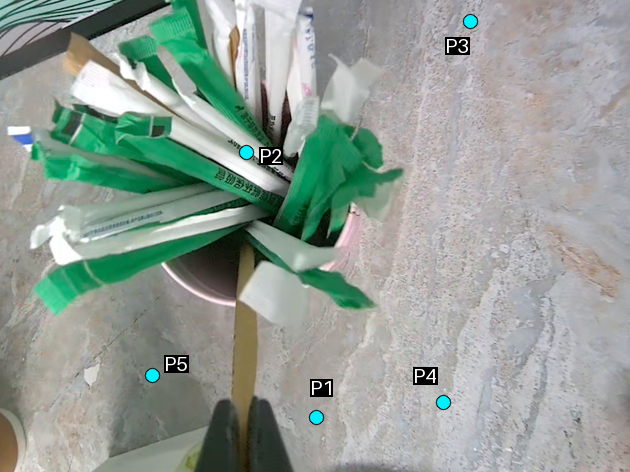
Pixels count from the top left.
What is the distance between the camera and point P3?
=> About 33.0 cm.
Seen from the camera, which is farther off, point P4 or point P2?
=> Point P4, by depth.
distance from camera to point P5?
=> Roughly 35.1 cm from the viewpoint.
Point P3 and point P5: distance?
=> roughly 38.0 cm
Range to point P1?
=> Its depth is about 33.5 cm.
